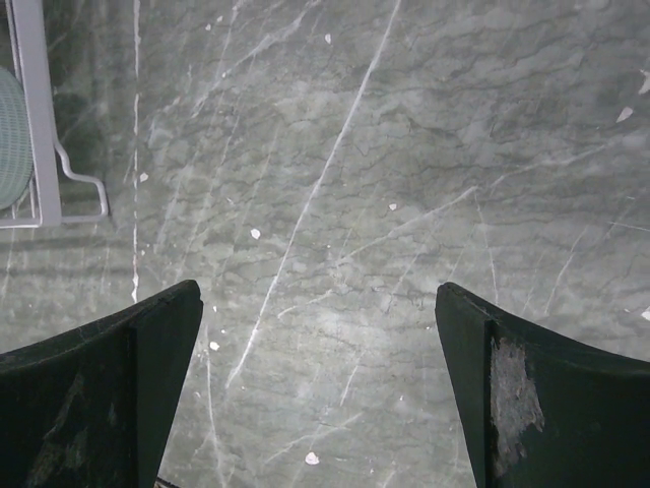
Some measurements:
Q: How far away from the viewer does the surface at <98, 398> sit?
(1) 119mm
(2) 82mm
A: 2
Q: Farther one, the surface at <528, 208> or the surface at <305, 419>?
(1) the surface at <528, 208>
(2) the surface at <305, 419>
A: 2
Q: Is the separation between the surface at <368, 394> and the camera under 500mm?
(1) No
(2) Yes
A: 2
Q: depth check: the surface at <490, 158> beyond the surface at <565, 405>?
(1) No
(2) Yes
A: 2
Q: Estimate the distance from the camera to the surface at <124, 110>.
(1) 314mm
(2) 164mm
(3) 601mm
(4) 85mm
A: 1
